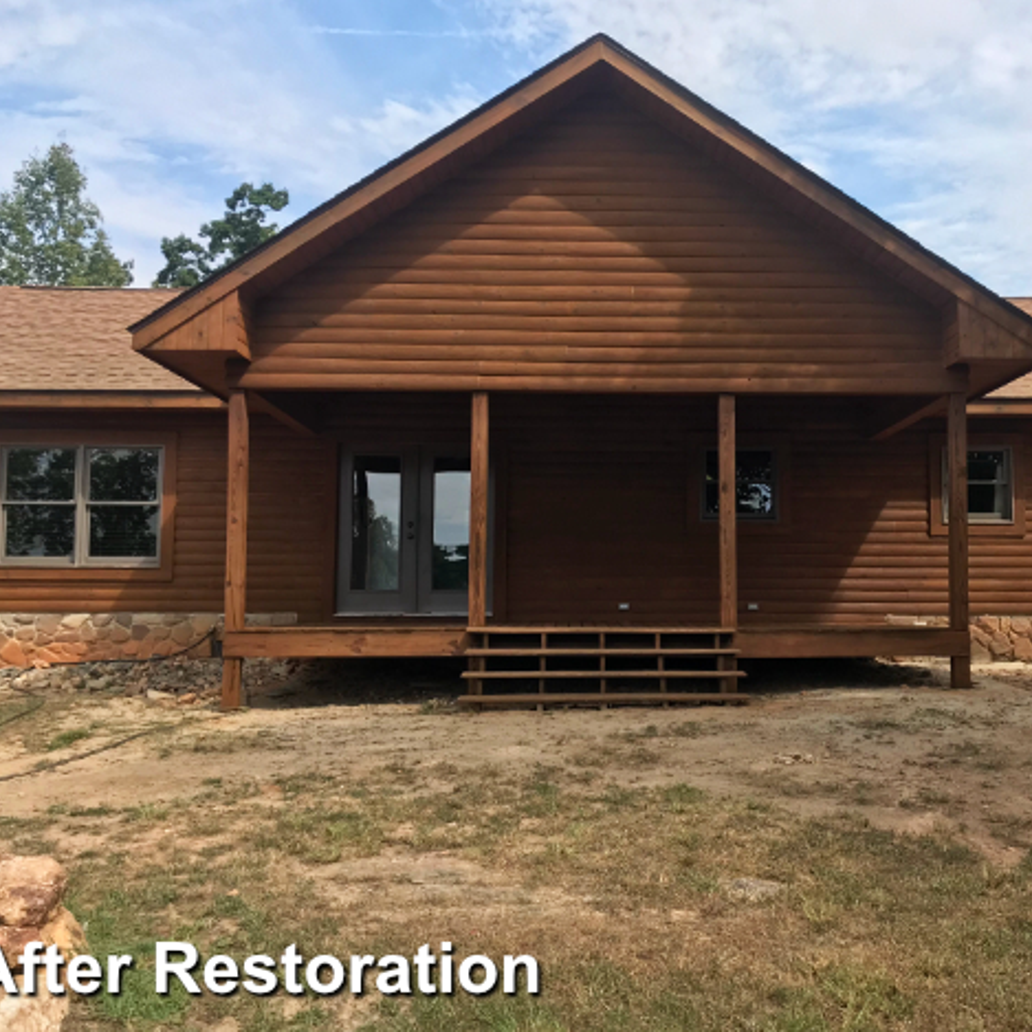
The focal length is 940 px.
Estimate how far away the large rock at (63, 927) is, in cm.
321.3
